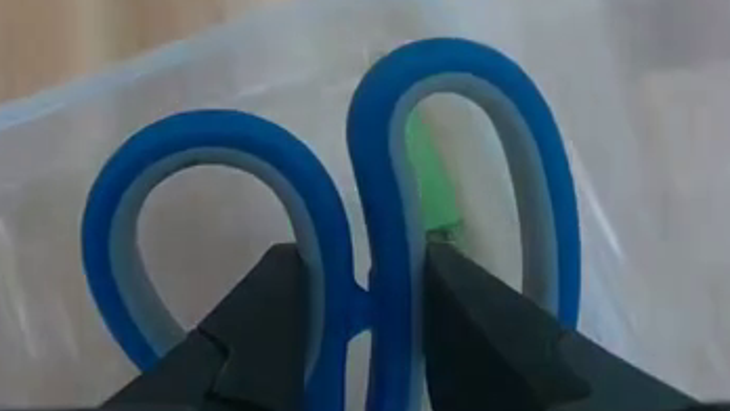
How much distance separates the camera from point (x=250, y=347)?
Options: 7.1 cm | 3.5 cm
7.1 cm

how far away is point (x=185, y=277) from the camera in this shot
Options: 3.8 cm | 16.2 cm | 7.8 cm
16.2 cm

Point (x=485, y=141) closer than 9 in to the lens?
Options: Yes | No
Yes

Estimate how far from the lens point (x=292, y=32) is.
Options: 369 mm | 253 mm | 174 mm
174 mm

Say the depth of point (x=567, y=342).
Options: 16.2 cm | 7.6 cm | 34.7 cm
7.6 cm

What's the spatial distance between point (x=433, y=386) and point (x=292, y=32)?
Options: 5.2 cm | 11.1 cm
11.1 cm

